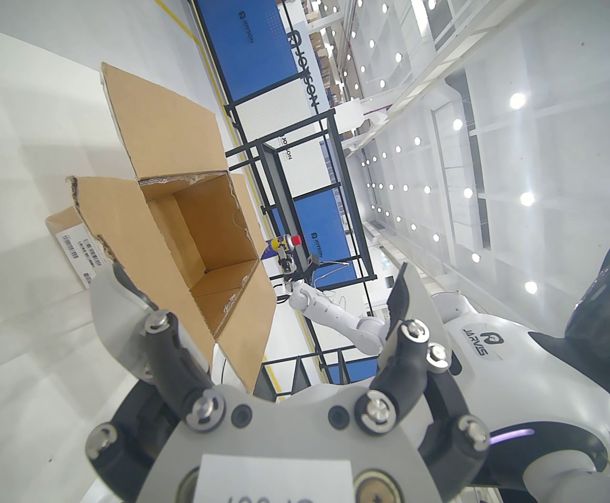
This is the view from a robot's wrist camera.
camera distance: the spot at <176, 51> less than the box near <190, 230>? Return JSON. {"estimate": false}
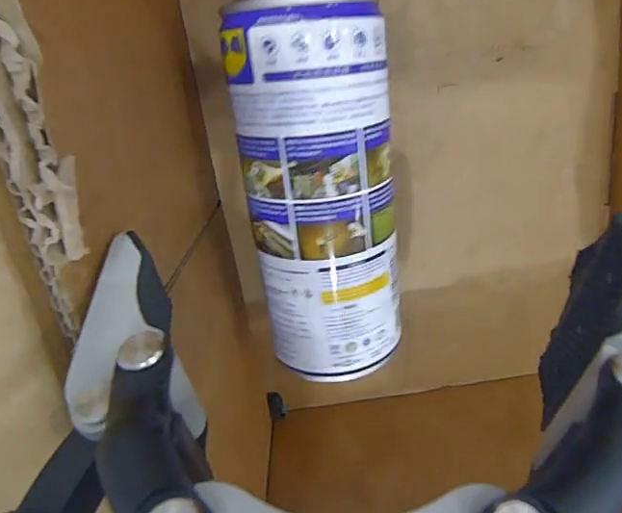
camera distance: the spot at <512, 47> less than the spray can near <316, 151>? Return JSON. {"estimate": false}
